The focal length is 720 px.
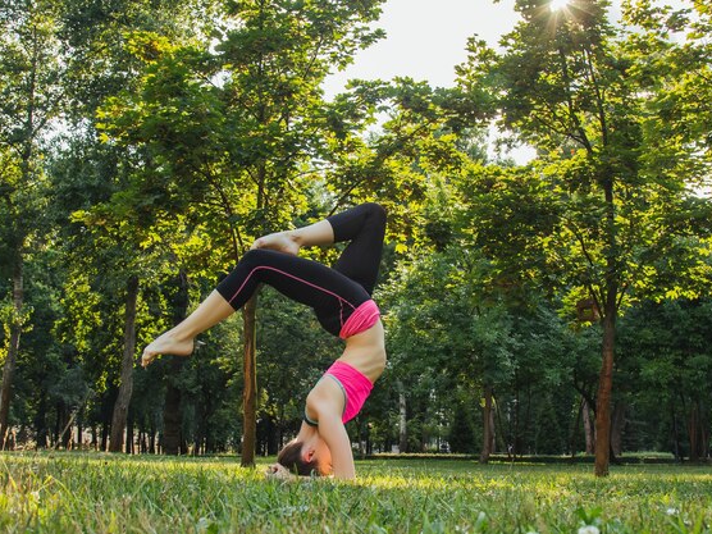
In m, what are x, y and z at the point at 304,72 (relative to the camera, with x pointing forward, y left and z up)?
(14.73, 1.06, 4.00)

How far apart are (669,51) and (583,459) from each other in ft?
96.8

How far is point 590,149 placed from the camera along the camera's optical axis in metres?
14.6

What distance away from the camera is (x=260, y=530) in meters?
2.14

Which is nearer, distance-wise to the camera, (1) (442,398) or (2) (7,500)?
(2) (7,500)

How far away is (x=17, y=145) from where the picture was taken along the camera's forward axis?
92.0 feet

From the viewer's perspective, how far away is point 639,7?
1355 cm

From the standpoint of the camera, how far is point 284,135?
12.8 meters

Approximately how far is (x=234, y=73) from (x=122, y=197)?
354 cm

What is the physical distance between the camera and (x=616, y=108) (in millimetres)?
14625

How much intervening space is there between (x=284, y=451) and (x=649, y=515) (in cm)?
305

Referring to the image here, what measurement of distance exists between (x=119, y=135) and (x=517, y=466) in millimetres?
20949

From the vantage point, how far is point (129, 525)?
216 cm

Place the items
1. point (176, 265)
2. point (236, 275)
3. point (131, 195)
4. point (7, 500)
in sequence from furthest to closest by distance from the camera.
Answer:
point (176, 265)
point (131, 195)
point (236, 275)
point (7, 500)

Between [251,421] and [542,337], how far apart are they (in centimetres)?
2069

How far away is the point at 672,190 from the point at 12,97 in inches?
978

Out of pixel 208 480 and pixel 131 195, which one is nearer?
pixel 208 480

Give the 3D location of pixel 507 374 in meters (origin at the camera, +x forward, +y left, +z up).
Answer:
(28.26, -6.00, -4.25)

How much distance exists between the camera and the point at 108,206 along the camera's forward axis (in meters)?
13.0

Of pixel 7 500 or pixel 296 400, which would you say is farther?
pixel 296 400

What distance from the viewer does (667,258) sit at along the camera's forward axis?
13.4m

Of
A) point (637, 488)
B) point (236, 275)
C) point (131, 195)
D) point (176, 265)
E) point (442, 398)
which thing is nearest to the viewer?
point (236, 275)

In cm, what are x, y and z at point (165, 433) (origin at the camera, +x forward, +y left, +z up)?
(3167, 838, -734)
